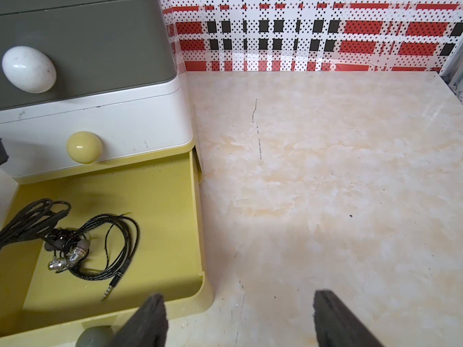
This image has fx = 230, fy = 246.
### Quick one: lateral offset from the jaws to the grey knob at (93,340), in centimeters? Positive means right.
-11.8

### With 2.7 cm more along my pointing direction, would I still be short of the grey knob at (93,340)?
Yes

